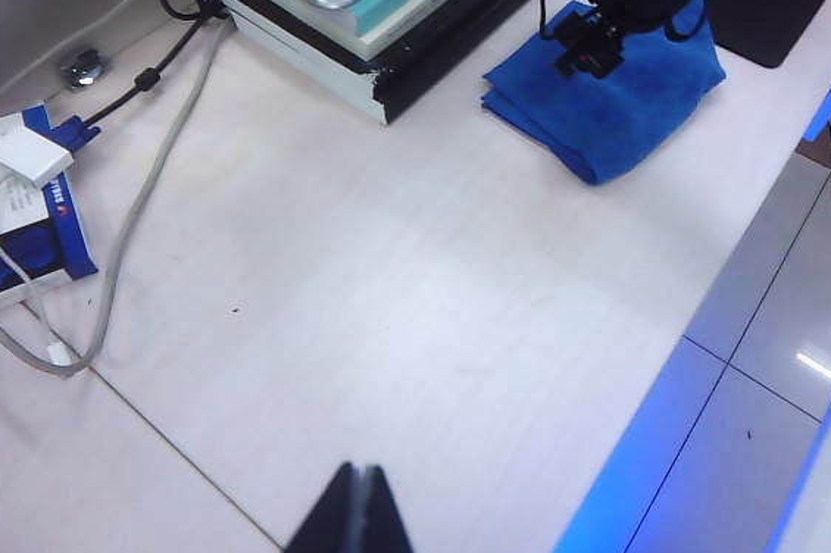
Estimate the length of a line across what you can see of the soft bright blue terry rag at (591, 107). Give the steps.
Physical span ≈ 19.5 cm
Edges: (497, 114), (699, 100)
Apparent span = √((699 − 497)² + (114 − 100)²) = 202 px
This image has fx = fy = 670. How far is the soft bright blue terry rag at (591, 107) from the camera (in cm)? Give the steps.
Depth = focal length × physical span ÷ apparent span = 670 × 19.5 ÷ 202 = 64.7 cm
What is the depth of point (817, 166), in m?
1.586
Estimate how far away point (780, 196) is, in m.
1.537
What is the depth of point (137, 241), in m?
0.568
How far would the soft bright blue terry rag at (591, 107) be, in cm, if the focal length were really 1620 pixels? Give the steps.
Depth = focal length × physical span ÷ apparent span = 1620 × 19.5 ÷ 202 = 156.4 cm
